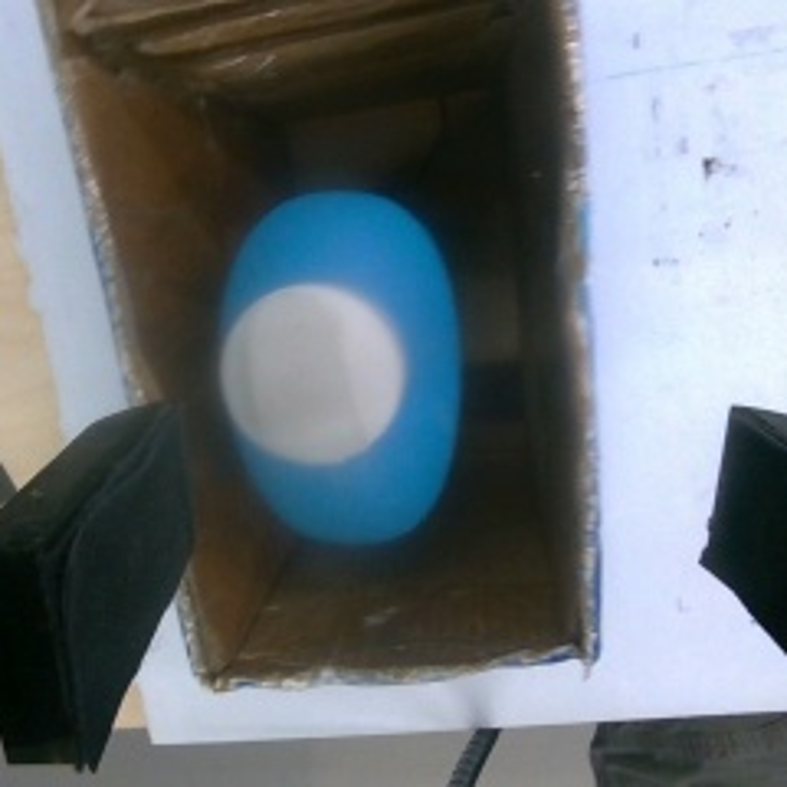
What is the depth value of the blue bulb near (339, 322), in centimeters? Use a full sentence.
The z-distance from the camera to the blue bulb near (339, 322) is 12.1 cm.
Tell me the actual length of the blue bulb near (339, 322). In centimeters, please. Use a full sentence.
The length of the blue bulb near (339, 322) is about 7.7 cm.
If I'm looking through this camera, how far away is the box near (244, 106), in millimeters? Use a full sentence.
Looking through the camera, the box near (244, 106) is about 239 mm away.
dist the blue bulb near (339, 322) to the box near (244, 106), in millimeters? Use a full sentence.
The 3D distance between the blue bulb near (339, 322) and the box near (244, 106) comes to 151 mm.
